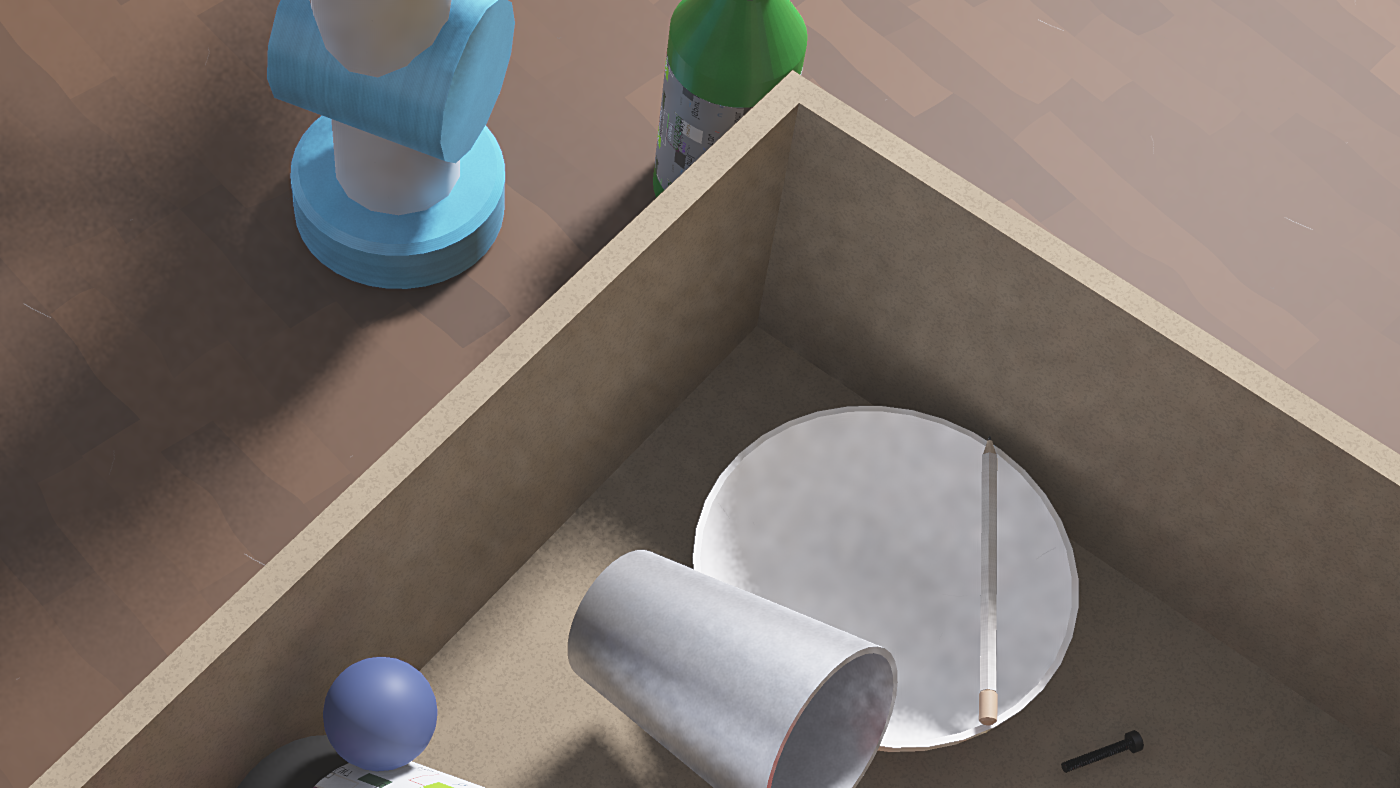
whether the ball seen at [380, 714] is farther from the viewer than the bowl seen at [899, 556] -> no
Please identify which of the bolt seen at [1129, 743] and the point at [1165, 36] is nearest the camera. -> the bolt seen at [1129, 743]
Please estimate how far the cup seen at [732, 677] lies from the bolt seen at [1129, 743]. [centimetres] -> 22.2 cm
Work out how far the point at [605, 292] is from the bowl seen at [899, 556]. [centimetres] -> 21.7 cm
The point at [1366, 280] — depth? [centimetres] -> 112.2 cm
